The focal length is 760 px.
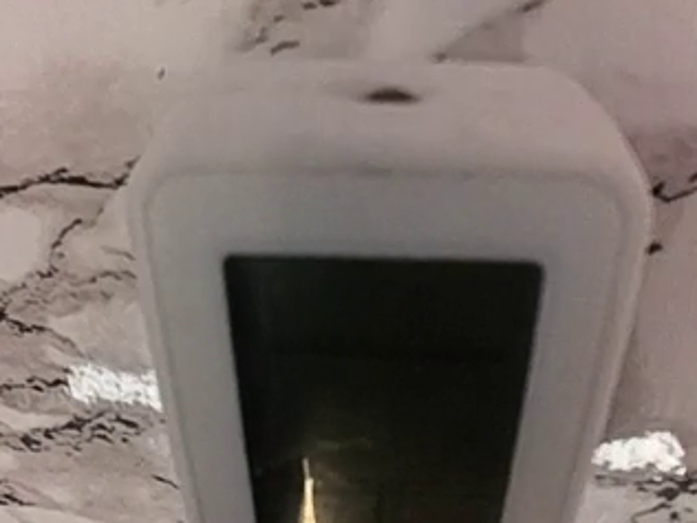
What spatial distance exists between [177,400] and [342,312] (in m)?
0.017

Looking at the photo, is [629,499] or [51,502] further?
[51,502]

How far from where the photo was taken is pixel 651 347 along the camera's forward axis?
0.099m

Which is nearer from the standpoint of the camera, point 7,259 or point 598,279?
point 598,279

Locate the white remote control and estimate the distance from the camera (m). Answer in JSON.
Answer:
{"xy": [391, 323], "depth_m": 0.056}

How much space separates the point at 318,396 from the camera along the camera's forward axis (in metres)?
0.060

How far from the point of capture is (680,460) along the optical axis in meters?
0.103

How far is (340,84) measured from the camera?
58 mm

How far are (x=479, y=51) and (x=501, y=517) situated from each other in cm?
5.5

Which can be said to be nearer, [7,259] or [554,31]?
[554,31]

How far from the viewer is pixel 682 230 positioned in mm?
92

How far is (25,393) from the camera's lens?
0.131 meters

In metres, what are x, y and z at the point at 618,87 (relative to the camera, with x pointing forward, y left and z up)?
(0.088, -0.033, 0.021)

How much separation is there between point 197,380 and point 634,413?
0.069 metres

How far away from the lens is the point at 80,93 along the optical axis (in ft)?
0.348

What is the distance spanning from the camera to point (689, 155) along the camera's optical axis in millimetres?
88

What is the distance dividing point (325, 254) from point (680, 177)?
5.7 cm

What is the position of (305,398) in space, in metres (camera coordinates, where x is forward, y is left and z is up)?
(0.060, 0.003, -0.011)
